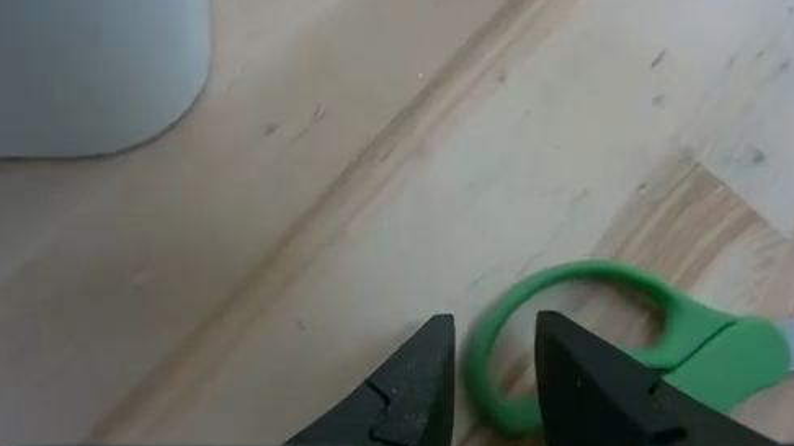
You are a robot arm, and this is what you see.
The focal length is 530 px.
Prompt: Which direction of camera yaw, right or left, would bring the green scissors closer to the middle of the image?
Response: right

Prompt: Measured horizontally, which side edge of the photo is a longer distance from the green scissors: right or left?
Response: left

